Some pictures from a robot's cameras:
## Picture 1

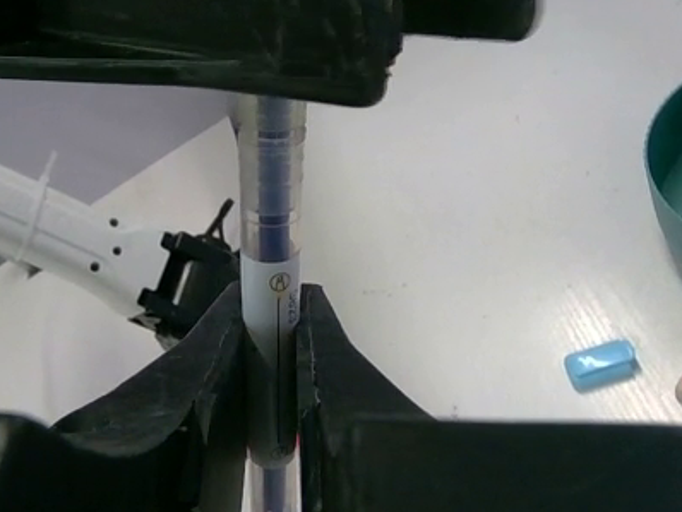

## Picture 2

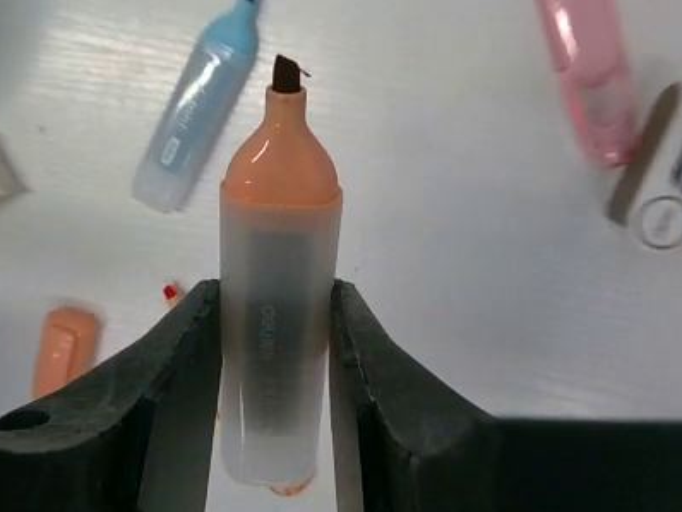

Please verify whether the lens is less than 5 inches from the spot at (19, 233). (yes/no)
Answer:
no
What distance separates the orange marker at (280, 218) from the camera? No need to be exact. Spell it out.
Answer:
five inches
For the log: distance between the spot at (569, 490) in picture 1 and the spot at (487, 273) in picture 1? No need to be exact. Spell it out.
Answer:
twenty-one inches
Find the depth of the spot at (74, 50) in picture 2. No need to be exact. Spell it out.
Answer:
eleven inches
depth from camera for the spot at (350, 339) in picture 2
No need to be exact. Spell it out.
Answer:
four inches
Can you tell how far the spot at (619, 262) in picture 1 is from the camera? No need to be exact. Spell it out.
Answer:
twenty inches
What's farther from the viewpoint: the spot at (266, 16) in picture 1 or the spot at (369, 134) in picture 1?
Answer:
the spot at (369, 134) in picture 1
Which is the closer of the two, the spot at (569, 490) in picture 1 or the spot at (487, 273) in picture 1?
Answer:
the spot at (569, 490) in picture 1
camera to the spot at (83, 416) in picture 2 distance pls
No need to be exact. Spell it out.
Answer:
three inches
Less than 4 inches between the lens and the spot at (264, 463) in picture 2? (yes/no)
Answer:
no
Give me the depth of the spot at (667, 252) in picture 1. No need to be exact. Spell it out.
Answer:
nineteen inches
